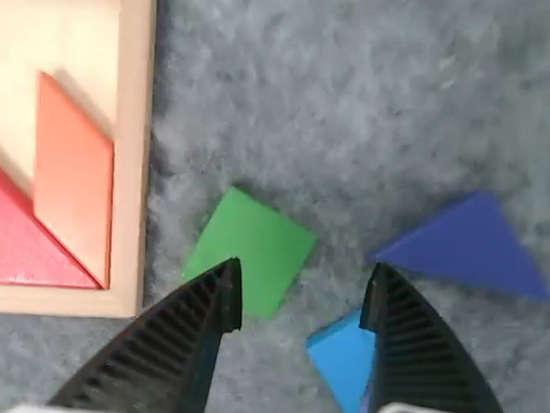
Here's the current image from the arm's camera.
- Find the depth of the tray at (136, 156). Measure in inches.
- The tray at (136, 156) sits about 5.9in away.
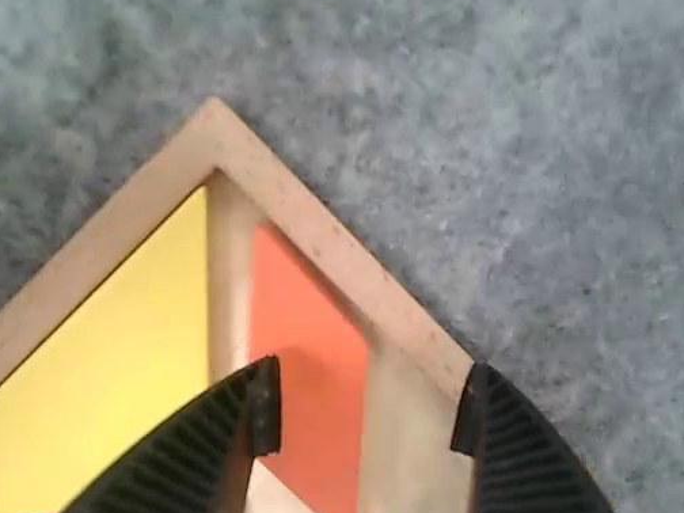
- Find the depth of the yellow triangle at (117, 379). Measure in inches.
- The yellow triangle at (117, 379) sits about 5.0in away.
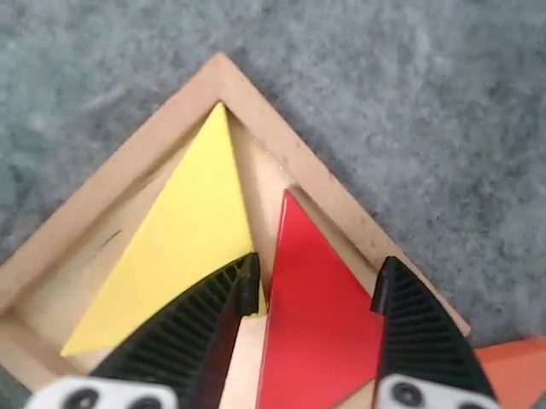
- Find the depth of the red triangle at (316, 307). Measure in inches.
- The red triangle at (316, 307) sits about 5.3in away.
